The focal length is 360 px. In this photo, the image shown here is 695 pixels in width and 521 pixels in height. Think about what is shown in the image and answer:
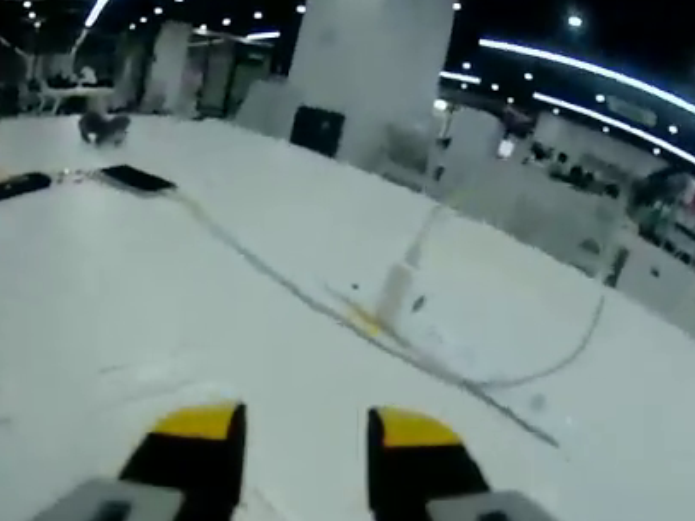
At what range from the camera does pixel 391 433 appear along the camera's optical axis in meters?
0.098

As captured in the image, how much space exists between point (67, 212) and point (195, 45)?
6.052 metres

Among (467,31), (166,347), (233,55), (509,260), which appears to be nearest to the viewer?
(166,347)

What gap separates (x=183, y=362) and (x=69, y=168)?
57.6 cm

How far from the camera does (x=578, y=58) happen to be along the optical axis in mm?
3661

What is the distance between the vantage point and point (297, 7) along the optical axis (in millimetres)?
4194

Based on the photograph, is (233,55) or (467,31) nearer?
(467,31)

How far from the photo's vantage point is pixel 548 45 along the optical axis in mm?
3684

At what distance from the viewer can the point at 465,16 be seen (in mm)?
3787

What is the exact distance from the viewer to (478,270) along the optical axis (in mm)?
573

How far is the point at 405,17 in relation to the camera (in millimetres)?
2941

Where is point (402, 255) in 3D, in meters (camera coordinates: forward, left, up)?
(0.547, -0.084, 0.007)

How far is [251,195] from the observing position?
62.7cm

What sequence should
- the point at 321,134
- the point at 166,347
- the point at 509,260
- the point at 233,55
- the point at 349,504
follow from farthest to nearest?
the point at 233,55 → the point at 321,134 → the point at 509,260 → the point at 166,347 → the point at 349,504

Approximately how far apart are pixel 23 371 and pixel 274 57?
5417 millimetres

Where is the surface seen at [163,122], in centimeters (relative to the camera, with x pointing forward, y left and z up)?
(126.2, 74.9, 56.9)

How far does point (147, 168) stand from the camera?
2.109ft

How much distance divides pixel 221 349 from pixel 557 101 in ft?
18.449

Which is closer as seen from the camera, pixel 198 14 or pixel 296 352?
pixel 296 352

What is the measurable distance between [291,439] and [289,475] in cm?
2.8

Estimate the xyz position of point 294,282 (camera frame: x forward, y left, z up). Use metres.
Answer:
(0.390, 0.057, -0.025)

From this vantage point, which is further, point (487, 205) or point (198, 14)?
point (198, 14)

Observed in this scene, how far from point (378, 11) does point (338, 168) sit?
2.622m
